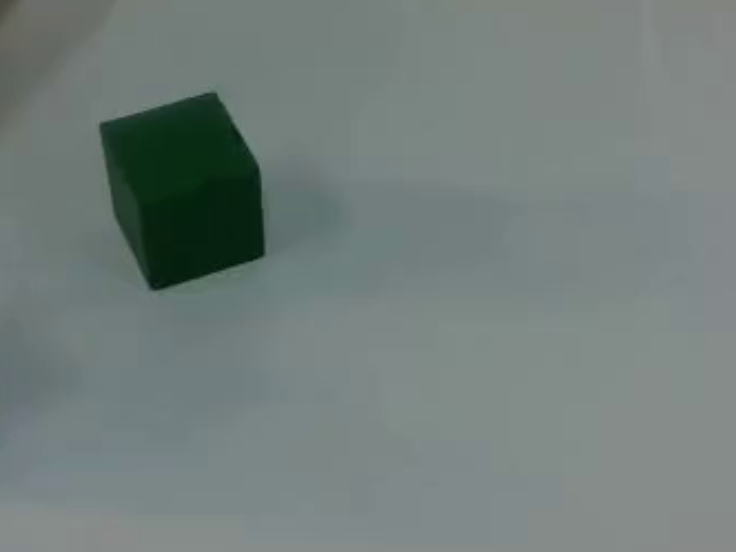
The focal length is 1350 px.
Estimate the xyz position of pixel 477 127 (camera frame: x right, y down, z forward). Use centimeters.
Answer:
(4.7, -6.4, 59.4)

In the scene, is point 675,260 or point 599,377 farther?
point 675,260

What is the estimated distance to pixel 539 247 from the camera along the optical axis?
21.41 inches

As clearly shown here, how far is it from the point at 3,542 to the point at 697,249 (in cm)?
28.8

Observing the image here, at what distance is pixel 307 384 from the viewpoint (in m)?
0.495

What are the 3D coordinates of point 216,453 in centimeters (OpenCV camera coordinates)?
(-5.4, 6.3, 47.3)

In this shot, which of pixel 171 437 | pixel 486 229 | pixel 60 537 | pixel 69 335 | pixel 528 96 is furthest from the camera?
pixel 528 96

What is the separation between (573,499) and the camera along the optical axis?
0.459 metres

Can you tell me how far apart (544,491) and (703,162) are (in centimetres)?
18.5

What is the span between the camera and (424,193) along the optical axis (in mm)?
565

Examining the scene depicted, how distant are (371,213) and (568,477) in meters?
0.148

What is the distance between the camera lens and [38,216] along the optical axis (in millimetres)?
557

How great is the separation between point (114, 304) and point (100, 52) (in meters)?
0.161

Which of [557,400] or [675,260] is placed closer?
[557,400]

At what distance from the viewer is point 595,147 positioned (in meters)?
0.584

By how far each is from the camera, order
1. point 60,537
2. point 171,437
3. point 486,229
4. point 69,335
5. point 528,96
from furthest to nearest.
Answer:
1. point 528,96
2. point 486,229
3. point 69,335
4. point 171,437
5. point 60,537

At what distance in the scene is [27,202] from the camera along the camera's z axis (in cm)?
56.2

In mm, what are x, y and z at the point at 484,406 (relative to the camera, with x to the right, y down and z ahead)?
(42, 47, 487)

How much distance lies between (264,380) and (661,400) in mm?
144

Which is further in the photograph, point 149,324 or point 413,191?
point 413,191

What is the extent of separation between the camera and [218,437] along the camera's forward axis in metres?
0.477

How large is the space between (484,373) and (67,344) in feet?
0.517

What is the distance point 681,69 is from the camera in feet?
2.035
